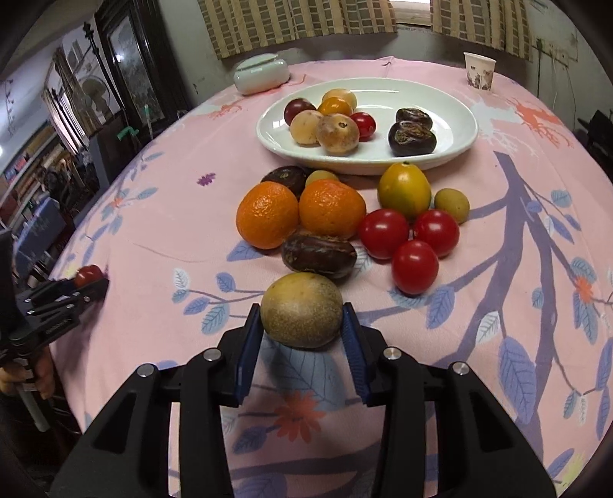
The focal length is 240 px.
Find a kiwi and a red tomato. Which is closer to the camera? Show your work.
Kiwi: at (301, 308), depth ≈ 10.0 cm
Red tomato: at (384, 229), depth ≈ 13.0 cm
Depths: 10.0 < 13.0
Answer: kiwi
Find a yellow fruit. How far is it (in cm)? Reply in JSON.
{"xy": [405, 190], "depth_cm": 13.5}
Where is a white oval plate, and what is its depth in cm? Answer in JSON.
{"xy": [382, 97], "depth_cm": 27.7}
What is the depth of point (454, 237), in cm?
12.1
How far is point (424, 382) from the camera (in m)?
0.063
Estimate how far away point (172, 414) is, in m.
0.104
